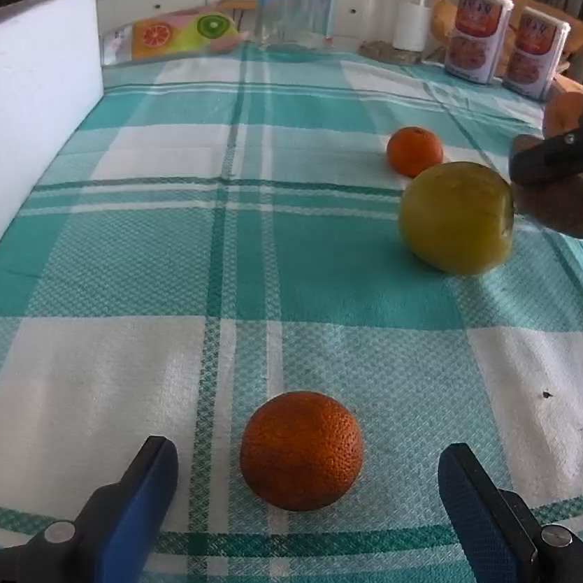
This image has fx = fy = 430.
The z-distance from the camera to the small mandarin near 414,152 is 0.227 m.
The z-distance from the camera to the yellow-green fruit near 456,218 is 0.155 m.
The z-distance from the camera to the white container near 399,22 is 0.391 m.
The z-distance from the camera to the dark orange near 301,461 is 0.100 m.
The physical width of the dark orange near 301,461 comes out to 0.031 m.
